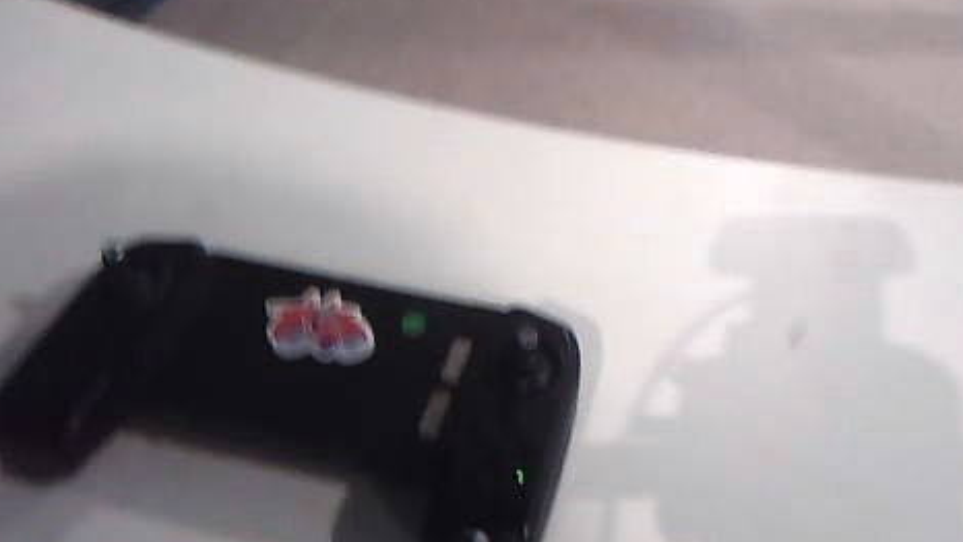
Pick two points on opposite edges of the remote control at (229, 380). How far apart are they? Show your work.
Physical size: about 20.6 cm
Edge pixels: (35, 345), (564, 442)
Size in pixels = sqrt((564 - 35)^2 + (442 - 345)^2) = 538 px
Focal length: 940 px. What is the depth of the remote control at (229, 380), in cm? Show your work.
Depth = focal length * physical size / size in pixels = 940 * 20.6 / 538 = 36.0 cm
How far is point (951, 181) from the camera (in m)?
1.411
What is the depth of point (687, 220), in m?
0.479
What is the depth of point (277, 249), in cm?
45.9
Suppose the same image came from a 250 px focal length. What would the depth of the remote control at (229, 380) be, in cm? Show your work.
Depth = focal length * physical size / size in pixels = 250 * 20.6 / 538 = 9.6 cm
